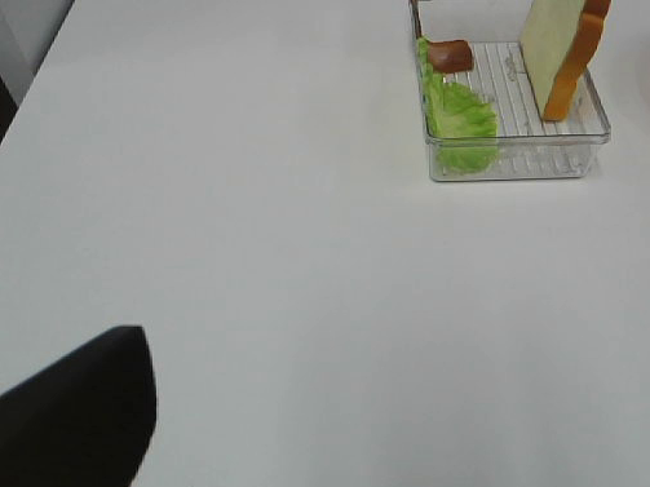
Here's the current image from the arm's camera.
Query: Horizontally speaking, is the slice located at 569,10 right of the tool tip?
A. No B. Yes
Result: B. Yes
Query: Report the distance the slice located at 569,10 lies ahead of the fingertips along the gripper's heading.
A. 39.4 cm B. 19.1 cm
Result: A. 39.4 cm
